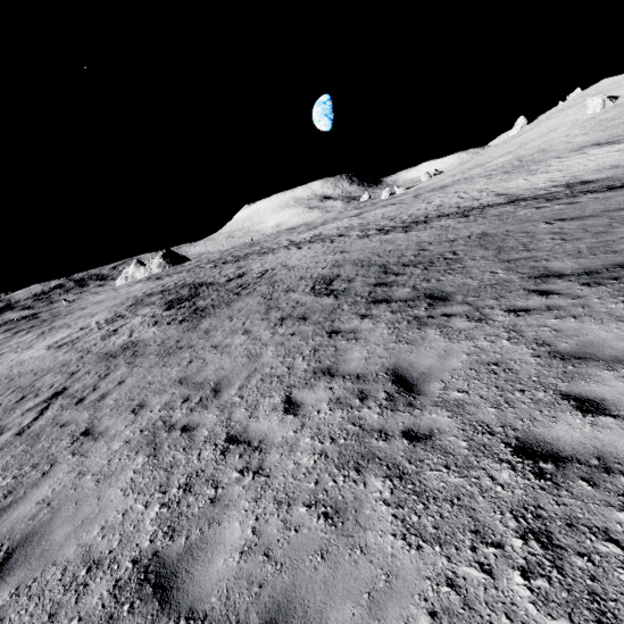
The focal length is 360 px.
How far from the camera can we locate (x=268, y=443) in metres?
5.45

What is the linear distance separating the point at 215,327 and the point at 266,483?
9653mm

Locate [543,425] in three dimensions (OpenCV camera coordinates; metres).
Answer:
(2.62, 1.28, 4.13)

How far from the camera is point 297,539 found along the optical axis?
372cm

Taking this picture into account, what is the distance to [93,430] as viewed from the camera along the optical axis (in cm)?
791

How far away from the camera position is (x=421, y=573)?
3.04 meters

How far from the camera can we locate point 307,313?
11.8 m

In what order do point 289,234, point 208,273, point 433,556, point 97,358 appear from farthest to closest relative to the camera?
point 289,234
point 208,273
point 97,358
point 433,556

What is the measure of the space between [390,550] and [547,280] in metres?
7.39

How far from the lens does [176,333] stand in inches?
581

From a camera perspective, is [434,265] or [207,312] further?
[207,312]

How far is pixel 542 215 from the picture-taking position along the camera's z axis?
15.6 metres

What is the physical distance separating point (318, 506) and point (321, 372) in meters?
3.33

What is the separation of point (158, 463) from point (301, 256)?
23.7 meters

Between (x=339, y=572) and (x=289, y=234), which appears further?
(x=289, y=234)

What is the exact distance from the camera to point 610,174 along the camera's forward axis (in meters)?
21.0

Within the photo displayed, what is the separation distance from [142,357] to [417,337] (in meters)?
9.60

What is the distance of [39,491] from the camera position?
6.16m

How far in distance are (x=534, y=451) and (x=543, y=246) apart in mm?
9302

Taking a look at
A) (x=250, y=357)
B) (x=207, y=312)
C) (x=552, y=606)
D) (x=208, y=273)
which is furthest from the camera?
(x=208, y=273)

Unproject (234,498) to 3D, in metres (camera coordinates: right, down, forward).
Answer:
(-0.94, 2.26, 4.57)

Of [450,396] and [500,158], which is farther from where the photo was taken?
[500,158]

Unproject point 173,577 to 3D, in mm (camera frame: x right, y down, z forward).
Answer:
(-1370, 2621, 3749)
